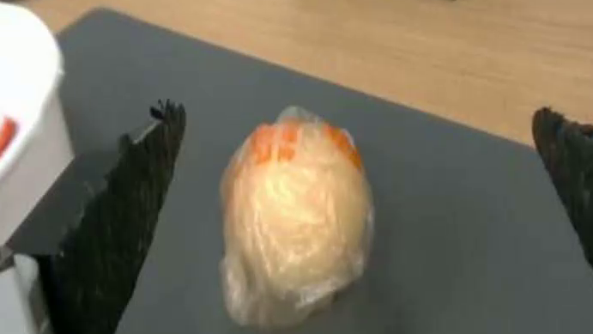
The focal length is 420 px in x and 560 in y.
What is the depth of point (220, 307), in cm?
23.1
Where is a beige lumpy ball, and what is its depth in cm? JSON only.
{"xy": [294, 215], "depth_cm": 20.1}
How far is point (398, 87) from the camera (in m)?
0.341
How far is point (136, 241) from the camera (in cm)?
9.3
